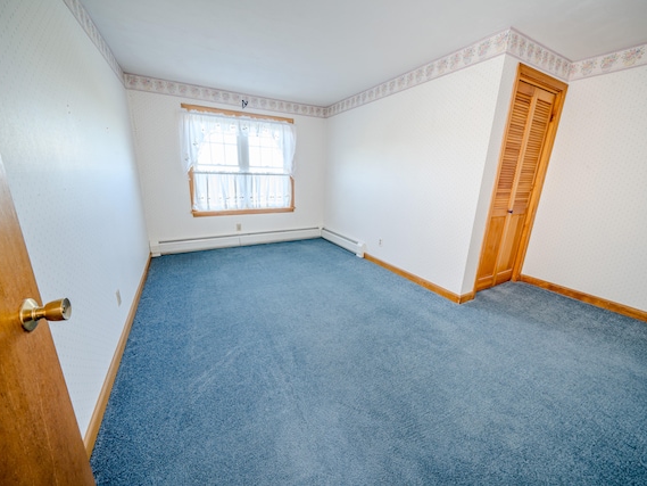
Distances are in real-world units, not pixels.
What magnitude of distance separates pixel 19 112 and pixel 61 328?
870mm

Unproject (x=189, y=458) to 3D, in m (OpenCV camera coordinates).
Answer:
(-0.62, 0.99, 1.22)

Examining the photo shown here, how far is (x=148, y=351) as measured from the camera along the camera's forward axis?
1886 mm

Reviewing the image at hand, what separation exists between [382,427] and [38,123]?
7.05 feet

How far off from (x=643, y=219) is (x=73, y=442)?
3.92 m

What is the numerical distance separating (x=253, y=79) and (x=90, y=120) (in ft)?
6.46

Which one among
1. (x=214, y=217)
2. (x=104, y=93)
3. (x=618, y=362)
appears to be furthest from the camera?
(x=214, y=217)

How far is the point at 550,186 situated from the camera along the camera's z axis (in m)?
2.84

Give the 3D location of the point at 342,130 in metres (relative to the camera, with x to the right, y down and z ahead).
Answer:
(0.32, -1.82, 4.24)

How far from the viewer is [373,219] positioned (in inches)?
148

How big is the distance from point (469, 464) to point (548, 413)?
66 centimetres

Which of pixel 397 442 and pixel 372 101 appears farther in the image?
pixel 372 101

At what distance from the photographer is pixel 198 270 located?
3332 millimetres

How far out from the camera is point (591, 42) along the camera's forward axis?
84.0 inches

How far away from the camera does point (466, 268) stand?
8.44ft

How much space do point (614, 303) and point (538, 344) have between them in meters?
1.25

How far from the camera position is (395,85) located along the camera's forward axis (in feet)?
10.3

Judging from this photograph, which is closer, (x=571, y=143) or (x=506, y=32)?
(x=506, y=32)

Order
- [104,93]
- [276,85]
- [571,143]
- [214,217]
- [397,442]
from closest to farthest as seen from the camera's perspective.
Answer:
[397,442], [104,93], [571,143], [276,85], [214,217]

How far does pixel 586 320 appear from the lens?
2353 millimetres

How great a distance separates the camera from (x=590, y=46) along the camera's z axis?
2195mm

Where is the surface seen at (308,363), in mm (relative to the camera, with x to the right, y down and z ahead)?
(-100, 833, 1813)
